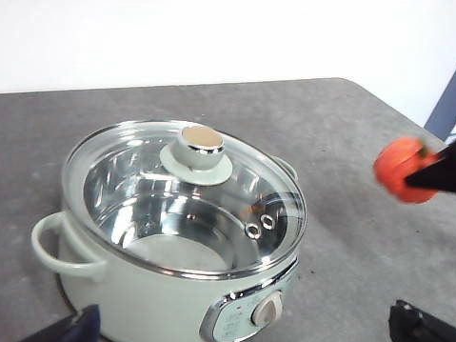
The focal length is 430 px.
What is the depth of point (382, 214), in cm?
73.1
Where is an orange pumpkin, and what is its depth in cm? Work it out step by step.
Pixel: (406, 154)
Opposite edges: (390, 193), (428, 149)
Span in the image = √((428 - 390)² + (193 - 149)²) = 58 px
True span ≈ 6.8 cm
Distance from the camera = focal length · true span / span in the image = 430 · 6.8 / 58 = 50.4 cm
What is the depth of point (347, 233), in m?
0.668
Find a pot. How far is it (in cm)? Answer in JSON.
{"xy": [179, 224], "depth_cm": 55.1}
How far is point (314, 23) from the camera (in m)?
1.030
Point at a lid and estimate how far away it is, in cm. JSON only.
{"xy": [186, 200], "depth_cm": 52.8}
